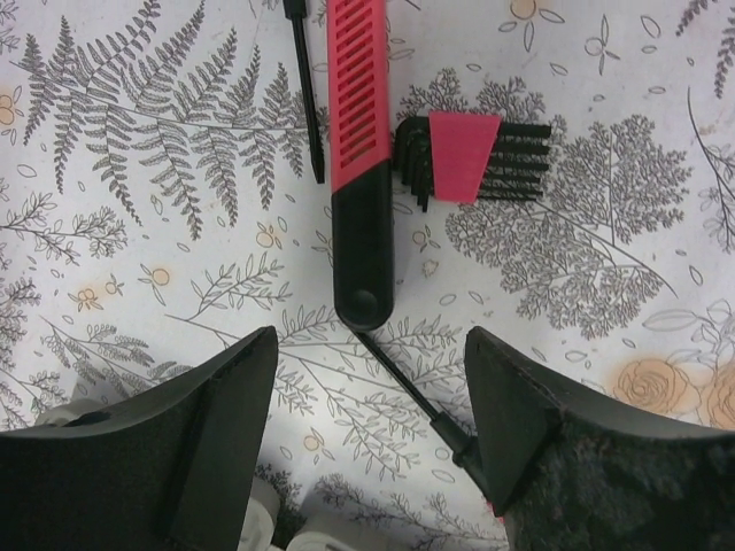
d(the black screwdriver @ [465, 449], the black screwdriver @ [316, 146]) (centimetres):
14.4
